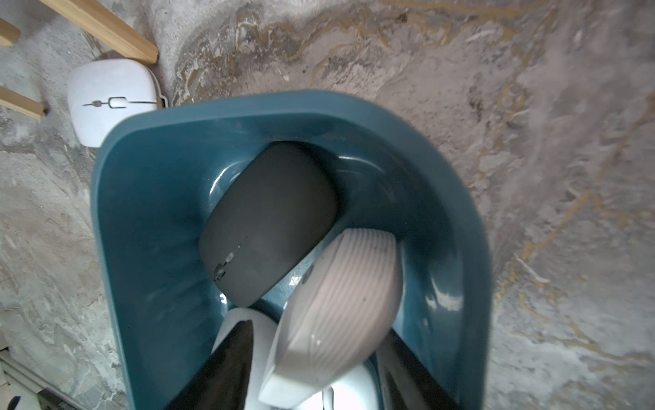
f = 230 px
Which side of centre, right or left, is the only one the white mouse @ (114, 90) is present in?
left
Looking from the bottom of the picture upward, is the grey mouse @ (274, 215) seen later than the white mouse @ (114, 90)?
no
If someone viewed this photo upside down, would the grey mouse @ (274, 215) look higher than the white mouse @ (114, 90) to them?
yes
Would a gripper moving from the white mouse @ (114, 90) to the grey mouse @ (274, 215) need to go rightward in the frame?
yes
